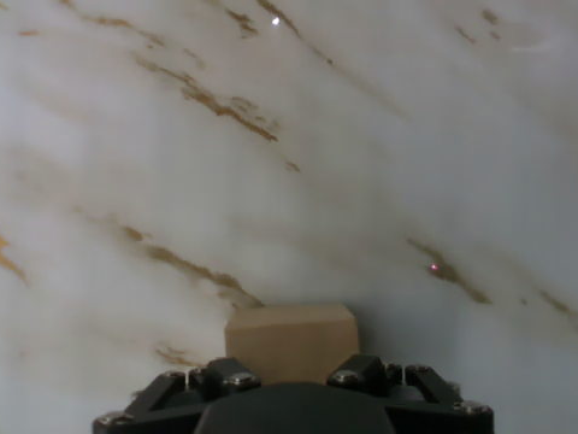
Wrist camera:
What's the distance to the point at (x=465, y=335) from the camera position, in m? approx. 0.299 meters
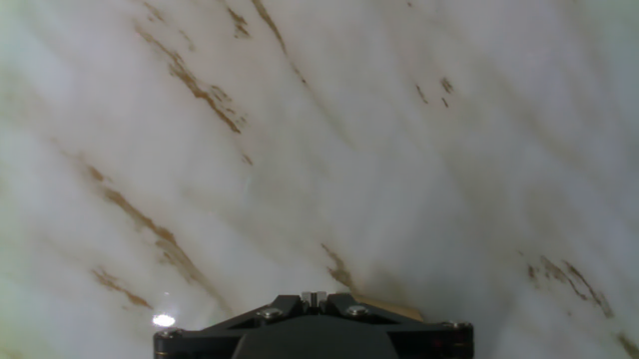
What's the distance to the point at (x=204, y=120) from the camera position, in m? approx. 0.286 meters
